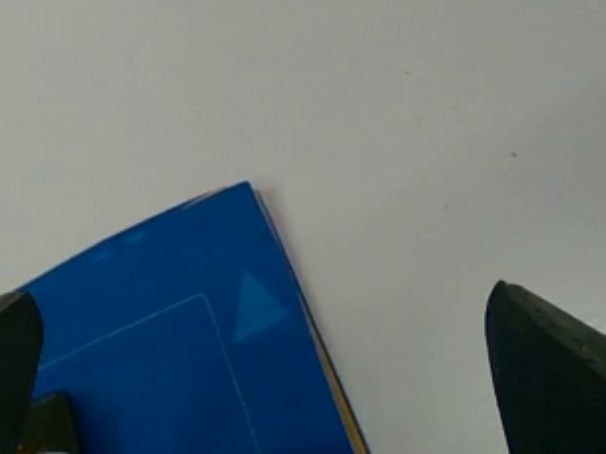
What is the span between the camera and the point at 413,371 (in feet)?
1.19

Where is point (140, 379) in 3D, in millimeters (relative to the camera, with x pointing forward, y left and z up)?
(393, 81, -76)

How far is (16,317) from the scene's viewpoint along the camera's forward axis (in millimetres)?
138

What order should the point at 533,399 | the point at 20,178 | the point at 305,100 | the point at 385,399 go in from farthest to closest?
the point at 20,178 > the point at 305,100 > the point at 385,399 > the point at 533,399

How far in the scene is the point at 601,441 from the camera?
0.09m

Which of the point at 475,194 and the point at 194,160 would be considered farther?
the point at 194,160

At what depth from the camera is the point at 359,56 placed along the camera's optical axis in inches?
16.66

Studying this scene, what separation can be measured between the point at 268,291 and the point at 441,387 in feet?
0.31

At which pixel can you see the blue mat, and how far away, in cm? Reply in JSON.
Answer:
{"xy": [246, 379], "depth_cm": 37.8}

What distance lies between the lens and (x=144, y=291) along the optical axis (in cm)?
40.9

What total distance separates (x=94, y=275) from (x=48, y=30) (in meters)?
0.18

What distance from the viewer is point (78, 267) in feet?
1.39

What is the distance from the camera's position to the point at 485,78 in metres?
0.40

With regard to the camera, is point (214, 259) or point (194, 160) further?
point (194, 160)

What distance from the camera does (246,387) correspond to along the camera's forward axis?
1.236 feet

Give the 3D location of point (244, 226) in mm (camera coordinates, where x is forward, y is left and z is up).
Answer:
(405, 30, 1)

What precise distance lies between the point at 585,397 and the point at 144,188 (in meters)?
0.36

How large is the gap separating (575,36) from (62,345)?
0.30 meters
